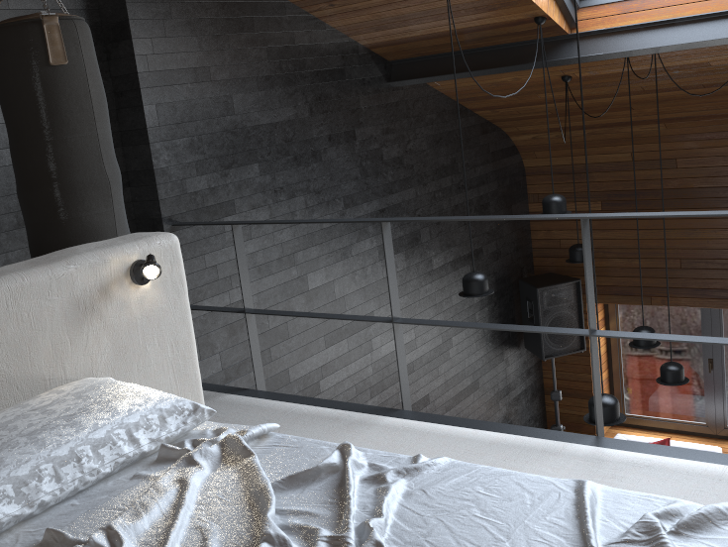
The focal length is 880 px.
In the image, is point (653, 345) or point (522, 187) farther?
point (522, 187)

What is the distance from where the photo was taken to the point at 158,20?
15.3 feet

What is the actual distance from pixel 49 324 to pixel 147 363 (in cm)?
41

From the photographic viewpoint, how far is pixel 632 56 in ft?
19.8

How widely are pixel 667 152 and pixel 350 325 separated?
3.40 meters

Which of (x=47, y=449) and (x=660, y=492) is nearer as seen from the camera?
(x=47, y=449)

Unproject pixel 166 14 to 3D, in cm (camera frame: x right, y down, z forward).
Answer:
(-107, -140, 470)

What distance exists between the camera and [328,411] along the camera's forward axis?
4.25m

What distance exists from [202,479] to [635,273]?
6688mm

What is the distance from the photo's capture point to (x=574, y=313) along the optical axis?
26.6ft

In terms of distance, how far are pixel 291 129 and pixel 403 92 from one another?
1403 mm

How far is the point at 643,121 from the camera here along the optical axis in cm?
742

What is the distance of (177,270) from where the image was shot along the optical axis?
9.85 ft

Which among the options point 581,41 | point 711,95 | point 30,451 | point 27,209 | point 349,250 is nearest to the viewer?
point 30,451

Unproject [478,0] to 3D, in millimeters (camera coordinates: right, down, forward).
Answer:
(690, -1643, 5318)

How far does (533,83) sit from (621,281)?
2388mm

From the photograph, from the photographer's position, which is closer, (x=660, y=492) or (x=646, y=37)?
(x=660, y=492)

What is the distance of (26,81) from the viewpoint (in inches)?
133

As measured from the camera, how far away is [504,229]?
815 centimetres

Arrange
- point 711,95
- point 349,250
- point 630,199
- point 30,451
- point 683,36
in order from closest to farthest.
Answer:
1. point 30,451
2. point 683,36
3. point 349,250
4. point 711,95
5. point 630,199

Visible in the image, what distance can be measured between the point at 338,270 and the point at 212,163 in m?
1.38

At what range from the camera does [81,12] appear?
4.49m

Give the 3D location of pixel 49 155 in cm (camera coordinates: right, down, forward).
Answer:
(-126, -47, 345)
